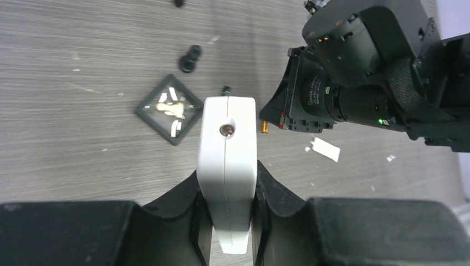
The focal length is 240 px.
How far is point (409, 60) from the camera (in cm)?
15.4
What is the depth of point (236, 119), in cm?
8.6
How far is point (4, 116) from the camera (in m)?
0.26
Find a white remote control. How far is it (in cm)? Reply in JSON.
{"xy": [227, 156], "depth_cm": 8.0}
